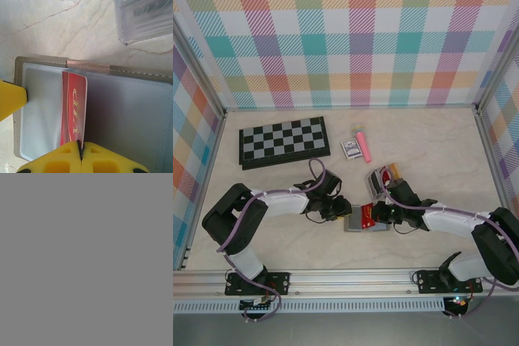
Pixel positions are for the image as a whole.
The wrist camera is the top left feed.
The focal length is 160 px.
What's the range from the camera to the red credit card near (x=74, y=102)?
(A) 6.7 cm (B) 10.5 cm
(B) 10.5 cm
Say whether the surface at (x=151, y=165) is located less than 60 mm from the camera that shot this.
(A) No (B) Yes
(A) No
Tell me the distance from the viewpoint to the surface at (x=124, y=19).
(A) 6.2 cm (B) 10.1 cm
(B) 10.1 cm
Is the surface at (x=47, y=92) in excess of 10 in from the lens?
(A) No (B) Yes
(A) No
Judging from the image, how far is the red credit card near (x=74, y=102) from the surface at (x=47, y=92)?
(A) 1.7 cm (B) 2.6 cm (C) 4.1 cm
(C) 4.1 cm
